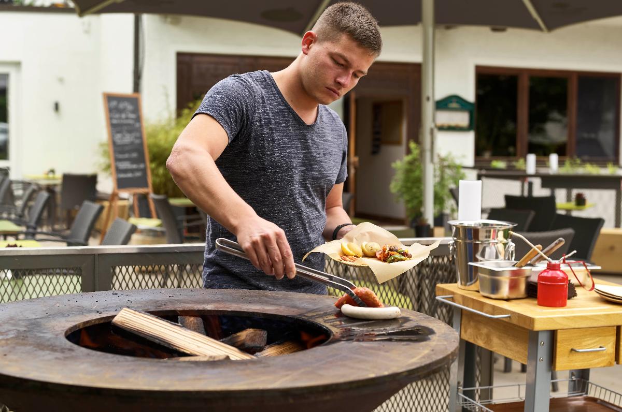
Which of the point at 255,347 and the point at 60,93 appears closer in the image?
the point at 255,347

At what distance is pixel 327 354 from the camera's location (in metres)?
1.50

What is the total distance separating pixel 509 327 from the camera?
2521mm

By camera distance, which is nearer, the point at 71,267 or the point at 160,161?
the point at 71,267

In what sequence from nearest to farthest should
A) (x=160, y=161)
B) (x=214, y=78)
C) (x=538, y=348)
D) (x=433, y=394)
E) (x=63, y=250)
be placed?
1. (x=538, y=348)
2. (x=63, y=250)
3. (x=433, y=394)
4. (x=160, y=161)
5. (x=214, y=78)

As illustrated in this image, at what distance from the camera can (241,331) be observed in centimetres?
197

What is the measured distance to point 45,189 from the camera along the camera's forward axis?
10.9 meters

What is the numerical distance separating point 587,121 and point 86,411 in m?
13.0

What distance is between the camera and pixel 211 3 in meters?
6.12

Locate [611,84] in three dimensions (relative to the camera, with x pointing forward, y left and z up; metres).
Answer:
(13.11, -5.14, 2.08)

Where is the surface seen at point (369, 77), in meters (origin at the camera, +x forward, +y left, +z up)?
(11.88, -0.90, 1.99)

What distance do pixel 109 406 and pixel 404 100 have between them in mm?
11685

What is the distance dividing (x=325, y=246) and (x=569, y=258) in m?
3.32

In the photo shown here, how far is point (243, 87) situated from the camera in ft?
6.95

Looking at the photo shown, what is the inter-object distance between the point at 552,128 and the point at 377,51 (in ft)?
37.9

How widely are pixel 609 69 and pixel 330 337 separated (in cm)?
1254

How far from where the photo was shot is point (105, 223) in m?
8.59

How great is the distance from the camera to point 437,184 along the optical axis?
703cm

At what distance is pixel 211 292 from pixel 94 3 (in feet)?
13.6

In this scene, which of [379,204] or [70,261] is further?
[379,204]

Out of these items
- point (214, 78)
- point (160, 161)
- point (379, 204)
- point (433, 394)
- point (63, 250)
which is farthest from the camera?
point (379, 204)

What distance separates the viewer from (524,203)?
5.98m

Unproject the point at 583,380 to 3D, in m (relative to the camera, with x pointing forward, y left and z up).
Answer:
(3.13, -1.11, -0.71)
